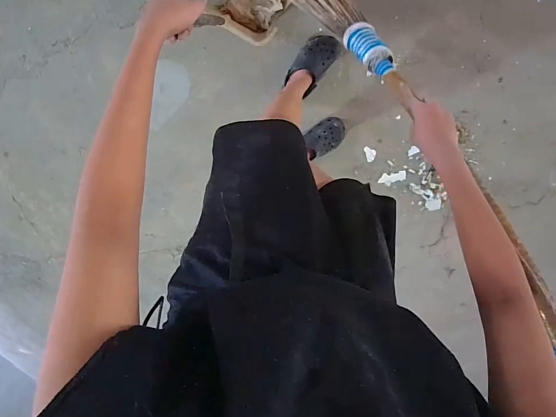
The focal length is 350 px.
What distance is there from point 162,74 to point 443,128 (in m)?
0.889

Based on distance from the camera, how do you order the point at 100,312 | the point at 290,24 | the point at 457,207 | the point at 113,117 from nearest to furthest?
the point at 100,312
the point at 113,117
the point at 457,207
the point at 290,24

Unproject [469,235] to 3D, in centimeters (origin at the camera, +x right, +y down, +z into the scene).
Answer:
(22.7, 3.5, 37.7)

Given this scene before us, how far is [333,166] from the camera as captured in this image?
1161 millimetres

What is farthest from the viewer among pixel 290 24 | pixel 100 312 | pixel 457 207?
pixel 290 24

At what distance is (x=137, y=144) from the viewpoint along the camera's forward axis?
1.033 ft

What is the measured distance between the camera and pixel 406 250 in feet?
4.720

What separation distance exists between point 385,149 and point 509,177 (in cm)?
53.8

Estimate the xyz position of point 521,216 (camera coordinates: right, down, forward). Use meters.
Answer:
(1.062, 0.050, 1.281)

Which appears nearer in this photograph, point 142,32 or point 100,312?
point 100,312

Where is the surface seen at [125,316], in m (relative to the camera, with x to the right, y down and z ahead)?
(-0.105, 0.075, 0.221)

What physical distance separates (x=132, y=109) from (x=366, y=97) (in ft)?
2.871

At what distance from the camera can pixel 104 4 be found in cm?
88.1

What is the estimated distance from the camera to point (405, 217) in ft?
4.371

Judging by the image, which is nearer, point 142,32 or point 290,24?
point 142,32

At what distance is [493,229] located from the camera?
35.2cm

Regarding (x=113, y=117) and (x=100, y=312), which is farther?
(x=113, y=117)

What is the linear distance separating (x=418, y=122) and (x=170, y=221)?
42.82 inches

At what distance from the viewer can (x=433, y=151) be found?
44.1 cm

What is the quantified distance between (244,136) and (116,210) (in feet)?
1.252

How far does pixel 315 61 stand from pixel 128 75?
757 millimetres

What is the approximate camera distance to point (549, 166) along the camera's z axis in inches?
44.35

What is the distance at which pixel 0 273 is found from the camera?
1.636 m
